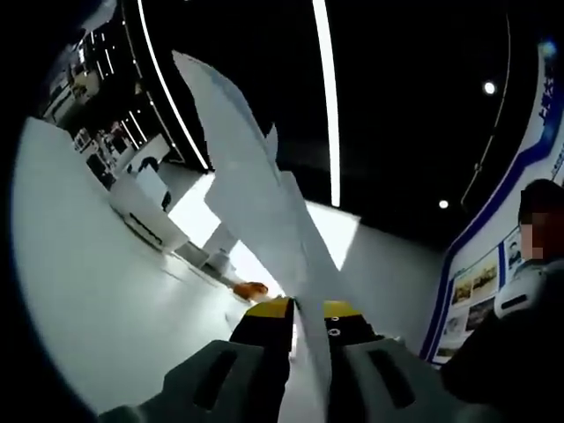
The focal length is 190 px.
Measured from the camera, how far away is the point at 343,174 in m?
2.820

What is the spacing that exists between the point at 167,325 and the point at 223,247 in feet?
10.259

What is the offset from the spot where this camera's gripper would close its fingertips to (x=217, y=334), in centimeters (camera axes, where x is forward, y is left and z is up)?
(15.1, 15.1, -18.4)

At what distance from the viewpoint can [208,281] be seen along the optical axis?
39.63 inches

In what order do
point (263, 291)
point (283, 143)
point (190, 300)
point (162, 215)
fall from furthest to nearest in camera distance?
point (283, 143) → point (263, 291) → point (162, 215) → point (190, 300)

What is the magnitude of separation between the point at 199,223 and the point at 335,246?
272.4 cm

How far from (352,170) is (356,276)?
5.080 feet

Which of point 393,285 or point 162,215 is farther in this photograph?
point 393,285

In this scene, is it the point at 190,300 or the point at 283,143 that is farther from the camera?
the point at 283,143

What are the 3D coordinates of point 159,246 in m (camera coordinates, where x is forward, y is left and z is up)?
(0.626, 0.595, -0.147)

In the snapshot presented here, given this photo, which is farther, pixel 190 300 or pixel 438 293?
pixel 438 293

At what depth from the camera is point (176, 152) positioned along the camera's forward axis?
490.9 centimetres

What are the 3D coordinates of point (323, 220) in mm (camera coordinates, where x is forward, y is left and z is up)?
(3080, -438, -144)

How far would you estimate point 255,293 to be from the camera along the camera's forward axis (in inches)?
65.35

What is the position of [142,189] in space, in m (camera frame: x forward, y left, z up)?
(0.522, 0.593, 0.088)

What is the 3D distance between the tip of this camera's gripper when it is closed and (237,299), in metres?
1.268

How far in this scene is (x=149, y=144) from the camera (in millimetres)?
3813

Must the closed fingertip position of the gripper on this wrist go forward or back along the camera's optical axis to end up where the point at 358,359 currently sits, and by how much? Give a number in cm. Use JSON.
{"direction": "back", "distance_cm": 7.9}

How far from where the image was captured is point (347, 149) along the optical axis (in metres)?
2.449

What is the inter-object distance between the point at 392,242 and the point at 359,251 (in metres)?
0.559

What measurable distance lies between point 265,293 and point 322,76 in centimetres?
254.8

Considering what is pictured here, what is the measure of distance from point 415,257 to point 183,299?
115.13 inches

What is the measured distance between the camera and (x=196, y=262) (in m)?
1.576

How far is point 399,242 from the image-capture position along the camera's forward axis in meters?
2.578

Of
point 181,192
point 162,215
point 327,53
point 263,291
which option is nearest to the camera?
point 162,215

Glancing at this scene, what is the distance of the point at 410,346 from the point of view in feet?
5.154

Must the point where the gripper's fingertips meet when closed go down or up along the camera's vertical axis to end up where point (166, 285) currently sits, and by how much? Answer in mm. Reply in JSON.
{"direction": "down", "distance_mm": 121}
